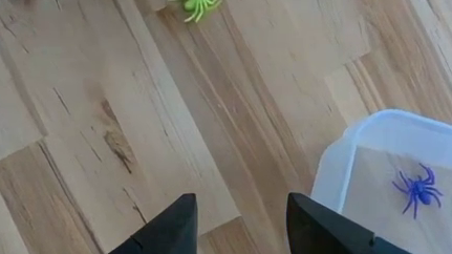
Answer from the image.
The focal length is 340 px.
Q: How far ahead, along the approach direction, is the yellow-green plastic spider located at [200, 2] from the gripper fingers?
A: 14.9cm.
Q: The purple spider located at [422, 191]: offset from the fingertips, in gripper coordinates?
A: It's 12.3cm right, 4.7cm down and 10.0cm forward in the gripper's frame.
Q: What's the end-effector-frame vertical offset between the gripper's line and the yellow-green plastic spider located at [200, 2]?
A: Move 6.7cm up.
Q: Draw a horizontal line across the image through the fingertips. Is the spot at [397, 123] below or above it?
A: In the image, the spot at [397, 123] is above the fingertips.
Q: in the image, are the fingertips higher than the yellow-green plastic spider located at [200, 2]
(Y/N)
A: N.
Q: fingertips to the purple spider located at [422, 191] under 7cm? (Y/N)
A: N
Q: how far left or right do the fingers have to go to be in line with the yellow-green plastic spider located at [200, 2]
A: Best guess: 2.1cm left.
